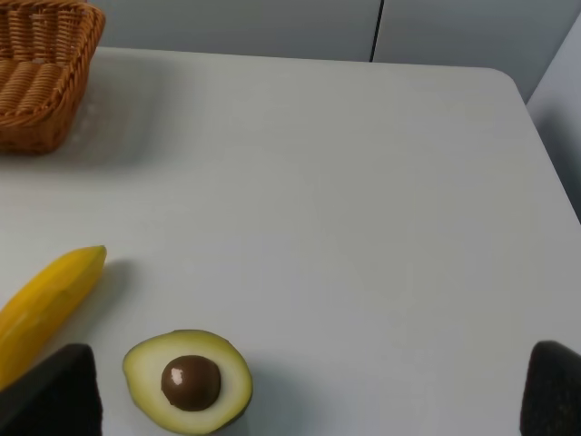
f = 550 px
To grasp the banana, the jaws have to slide left.
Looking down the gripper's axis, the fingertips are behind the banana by 24 cm.
